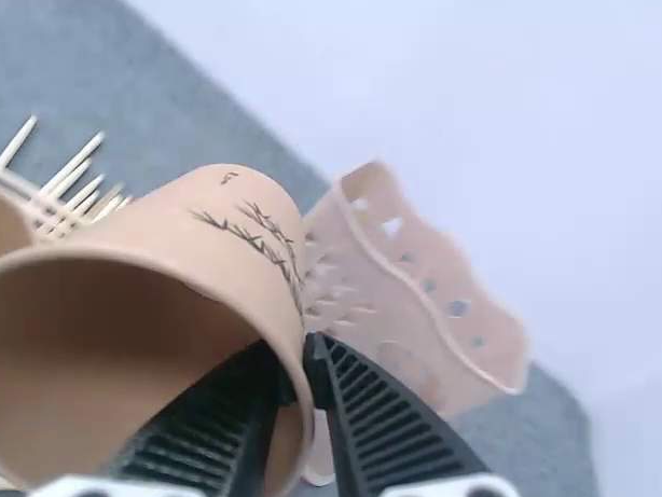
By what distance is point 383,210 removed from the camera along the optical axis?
12.32 inches

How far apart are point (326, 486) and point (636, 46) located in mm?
452

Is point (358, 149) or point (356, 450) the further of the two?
point (358, 149)

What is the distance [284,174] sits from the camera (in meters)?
0.513

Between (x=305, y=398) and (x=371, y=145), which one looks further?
(x=371, y=145)

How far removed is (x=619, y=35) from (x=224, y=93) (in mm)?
385

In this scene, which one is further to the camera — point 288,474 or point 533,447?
point 533,447

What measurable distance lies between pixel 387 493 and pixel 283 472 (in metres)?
0.057

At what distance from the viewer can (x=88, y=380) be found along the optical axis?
0.464ft

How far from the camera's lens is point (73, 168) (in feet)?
1.145

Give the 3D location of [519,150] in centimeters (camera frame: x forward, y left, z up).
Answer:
(50.0, -19.5, 10.2)

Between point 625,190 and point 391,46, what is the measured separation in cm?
28.4

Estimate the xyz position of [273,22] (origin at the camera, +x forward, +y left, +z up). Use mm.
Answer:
(488, 57, 225)

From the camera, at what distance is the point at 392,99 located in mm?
502

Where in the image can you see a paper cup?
(151, 303)

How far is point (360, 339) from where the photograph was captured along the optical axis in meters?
0.271

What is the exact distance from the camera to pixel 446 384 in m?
0.257

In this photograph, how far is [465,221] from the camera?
558mm
